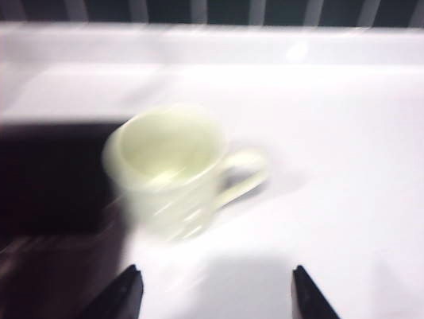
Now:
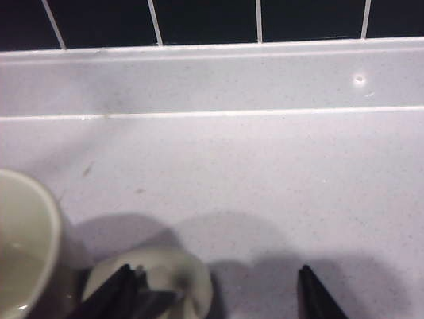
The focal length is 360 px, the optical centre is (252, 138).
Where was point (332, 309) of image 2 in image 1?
on the gripper
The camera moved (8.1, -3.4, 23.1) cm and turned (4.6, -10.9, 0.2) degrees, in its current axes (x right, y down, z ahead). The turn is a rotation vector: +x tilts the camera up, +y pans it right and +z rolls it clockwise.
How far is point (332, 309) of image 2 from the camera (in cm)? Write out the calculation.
Match in image 1: it moves with the camera, so can't triangulate
Depth ~ 8.1 cm
